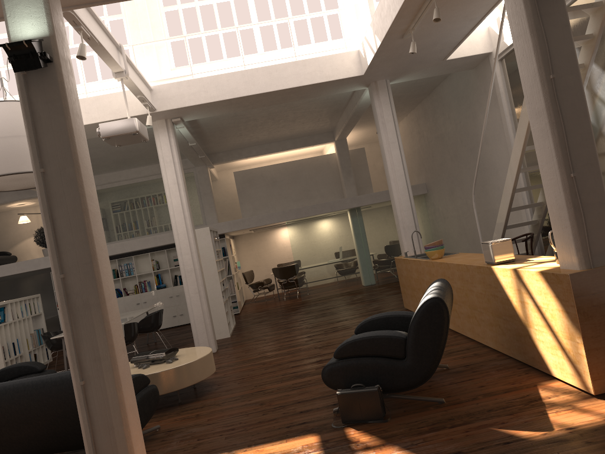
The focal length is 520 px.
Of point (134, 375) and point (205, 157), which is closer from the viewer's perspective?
point (134, 375)

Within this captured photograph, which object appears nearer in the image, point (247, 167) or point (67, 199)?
point (67, 199)

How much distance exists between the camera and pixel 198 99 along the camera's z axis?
1036 centimetres

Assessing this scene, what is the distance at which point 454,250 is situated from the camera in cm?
1549

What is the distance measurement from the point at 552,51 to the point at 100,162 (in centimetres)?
1327

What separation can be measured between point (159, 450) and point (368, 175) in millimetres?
13796

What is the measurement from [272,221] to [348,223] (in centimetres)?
250

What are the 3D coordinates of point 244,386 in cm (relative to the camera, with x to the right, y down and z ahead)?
(-86, 236, 773)

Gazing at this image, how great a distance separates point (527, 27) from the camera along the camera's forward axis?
5029 mm

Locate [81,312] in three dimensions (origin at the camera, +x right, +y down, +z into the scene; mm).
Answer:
(-1946, 753, 4621)

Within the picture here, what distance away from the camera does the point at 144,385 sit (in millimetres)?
6207

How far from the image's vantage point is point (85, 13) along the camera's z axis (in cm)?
663

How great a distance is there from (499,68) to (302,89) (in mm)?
4056

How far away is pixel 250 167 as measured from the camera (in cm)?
2143

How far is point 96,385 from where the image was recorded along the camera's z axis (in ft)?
15.1

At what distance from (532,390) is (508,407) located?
1.60ft

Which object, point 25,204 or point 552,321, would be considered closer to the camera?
point 552,321

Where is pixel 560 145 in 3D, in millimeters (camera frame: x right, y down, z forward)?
(2439, -772, 4943)

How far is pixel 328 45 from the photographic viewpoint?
460 inches

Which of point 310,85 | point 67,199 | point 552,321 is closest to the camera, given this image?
point 67,199

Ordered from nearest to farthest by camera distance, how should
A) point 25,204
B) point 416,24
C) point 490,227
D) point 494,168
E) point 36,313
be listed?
point 416,24 → point 494,168 → point 490,227 → point 36,313 → point 25,204

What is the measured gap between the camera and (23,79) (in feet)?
15.2

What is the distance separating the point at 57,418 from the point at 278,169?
533 inches
